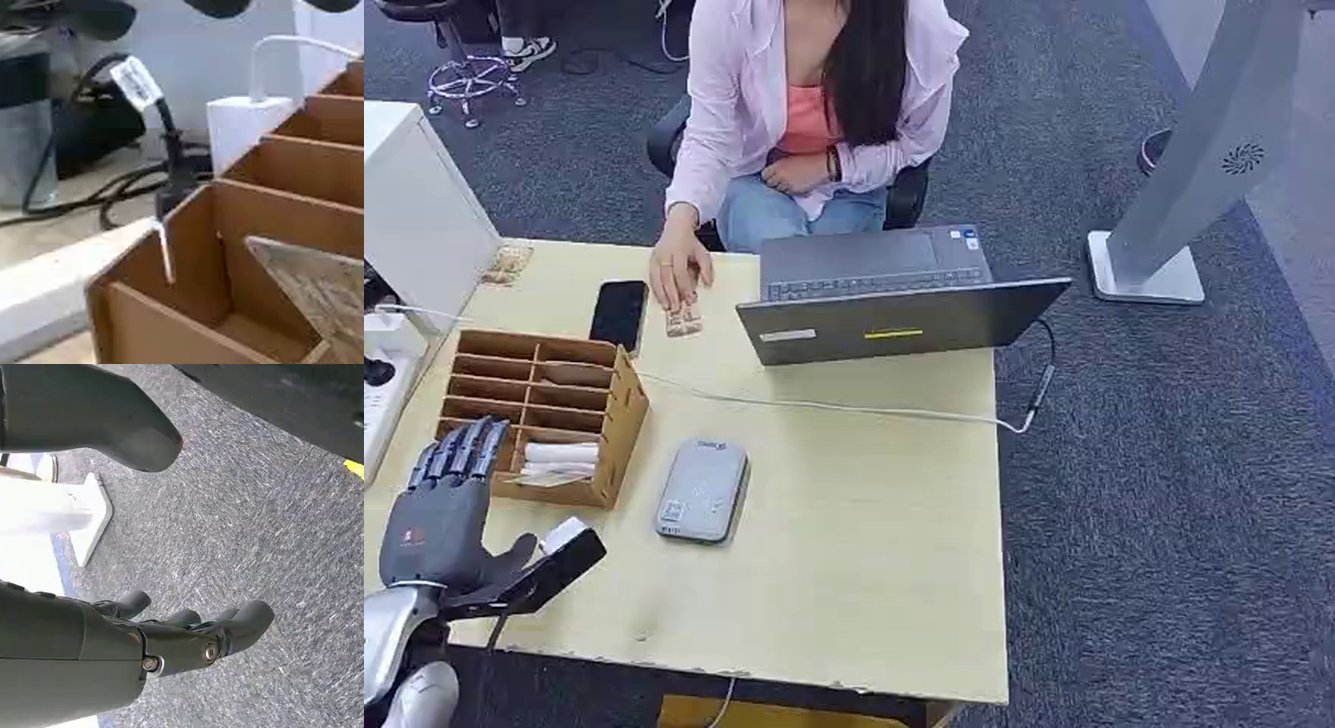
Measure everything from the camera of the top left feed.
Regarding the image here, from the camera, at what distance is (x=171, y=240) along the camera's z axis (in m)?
0.269

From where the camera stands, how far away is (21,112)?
66.4 centimetres

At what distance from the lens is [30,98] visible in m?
0.666

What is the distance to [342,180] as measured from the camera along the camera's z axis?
245 millimetres

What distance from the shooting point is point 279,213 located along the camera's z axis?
244 mm

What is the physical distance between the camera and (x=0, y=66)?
2.146ft

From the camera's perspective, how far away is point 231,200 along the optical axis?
0.869ft
